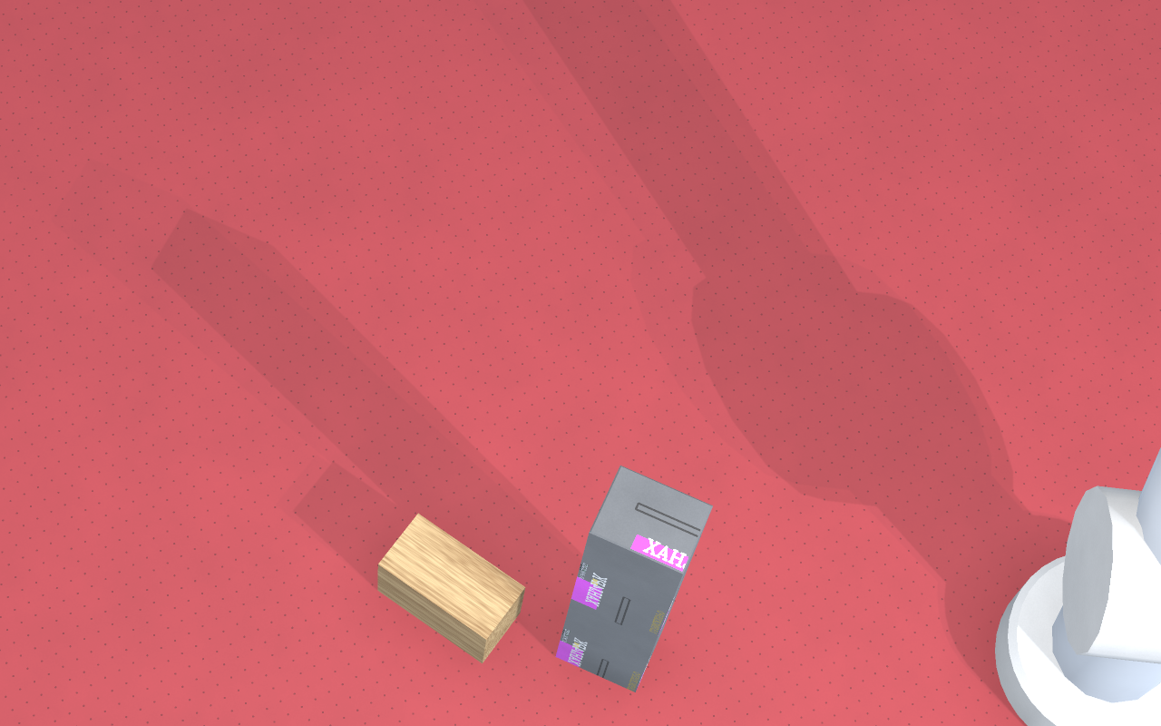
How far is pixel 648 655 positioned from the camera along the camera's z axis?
3.755ft

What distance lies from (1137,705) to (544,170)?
472mm

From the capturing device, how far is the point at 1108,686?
1.17 metres

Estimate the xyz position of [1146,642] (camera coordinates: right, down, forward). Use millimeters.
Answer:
(279, 138, 1076)

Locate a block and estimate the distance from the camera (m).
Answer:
[450, 588], 1.176 m

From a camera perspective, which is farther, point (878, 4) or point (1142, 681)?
point (878, 4)

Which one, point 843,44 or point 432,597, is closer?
point 432,597

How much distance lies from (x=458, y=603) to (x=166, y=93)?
387 millimetres

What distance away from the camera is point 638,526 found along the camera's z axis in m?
1.03

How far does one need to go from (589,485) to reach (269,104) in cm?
31.4

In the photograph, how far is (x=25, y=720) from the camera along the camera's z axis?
3.839 ft

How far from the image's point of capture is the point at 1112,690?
1175 mm

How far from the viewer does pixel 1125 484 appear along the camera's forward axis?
1286 mm

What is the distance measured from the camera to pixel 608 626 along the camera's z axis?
3.712ft

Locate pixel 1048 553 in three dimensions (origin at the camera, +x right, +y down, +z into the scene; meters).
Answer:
(0.272, 0.110, 1.264)

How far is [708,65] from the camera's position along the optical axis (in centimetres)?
138.2

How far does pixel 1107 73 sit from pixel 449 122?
1.402ft

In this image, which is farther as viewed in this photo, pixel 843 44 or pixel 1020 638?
pixel 843 44
